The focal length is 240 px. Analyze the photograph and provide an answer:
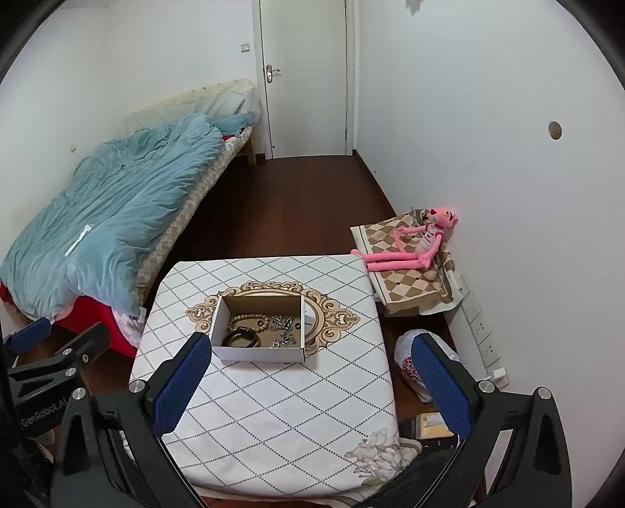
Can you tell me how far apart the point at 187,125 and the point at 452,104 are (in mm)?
1775

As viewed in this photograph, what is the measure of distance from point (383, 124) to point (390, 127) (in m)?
0.164

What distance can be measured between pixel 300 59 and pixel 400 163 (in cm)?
150.6

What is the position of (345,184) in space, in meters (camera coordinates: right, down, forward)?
(0.298, -0.685, 1.937)

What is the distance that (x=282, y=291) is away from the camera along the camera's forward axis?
57.7 centimetres

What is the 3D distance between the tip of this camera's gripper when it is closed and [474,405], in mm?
91

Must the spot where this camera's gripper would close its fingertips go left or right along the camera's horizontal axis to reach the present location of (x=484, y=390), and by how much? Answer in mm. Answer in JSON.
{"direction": "right", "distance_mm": 61}

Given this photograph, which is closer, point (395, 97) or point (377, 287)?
point (377, 287)

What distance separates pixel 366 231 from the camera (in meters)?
1.068

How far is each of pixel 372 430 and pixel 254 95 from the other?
245.6cm

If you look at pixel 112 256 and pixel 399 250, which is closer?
pixel 112 256

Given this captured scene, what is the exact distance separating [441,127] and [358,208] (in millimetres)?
943

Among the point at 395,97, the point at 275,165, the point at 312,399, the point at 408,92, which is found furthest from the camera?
the point at 275,165

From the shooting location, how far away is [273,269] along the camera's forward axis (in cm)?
62.8

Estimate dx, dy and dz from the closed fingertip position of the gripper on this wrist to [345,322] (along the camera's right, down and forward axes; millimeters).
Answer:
(74, 88, 380)

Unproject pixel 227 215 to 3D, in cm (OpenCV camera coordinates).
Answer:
(-60.3, -36.6, 164.9)

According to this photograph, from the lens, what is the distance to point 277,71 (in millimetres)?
1703

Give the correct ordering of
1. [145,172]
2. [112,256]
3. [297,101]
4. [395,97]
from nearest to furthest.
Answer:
[112,256], [145,172], [395,97], [297,101]

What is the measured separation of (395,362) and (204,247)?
1233 millimetres

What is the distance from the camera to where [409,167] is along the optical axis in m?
1.133

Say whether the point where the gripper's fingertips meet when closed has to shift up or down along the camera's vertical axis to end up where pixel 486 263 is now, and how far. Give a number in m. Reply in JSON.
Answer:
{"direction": "up", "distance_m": 0.044}

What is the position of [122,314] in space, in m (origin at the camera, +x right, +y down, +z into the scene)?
(-0.558, 0.146, 0.545)

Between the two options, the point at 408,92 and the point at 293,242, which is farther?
the point at 293,242

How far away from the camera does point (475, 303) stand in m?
0.677

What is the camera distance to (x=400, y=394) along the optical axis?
29.61 inches

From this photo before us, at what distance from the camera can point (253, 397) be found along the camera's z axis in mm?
395

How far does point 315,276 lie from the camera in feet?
1.997
